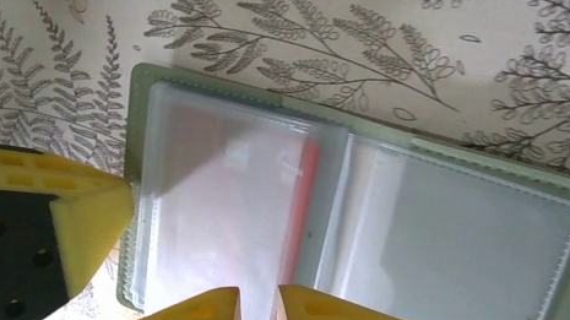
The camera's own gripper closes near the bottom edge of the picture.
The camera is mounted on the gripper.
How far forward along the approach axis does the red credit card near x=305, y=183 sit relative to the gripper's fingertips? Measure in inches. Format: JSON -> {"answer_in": 2.2}
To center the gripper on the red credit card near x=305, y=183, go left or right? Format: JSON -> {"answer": "right"}
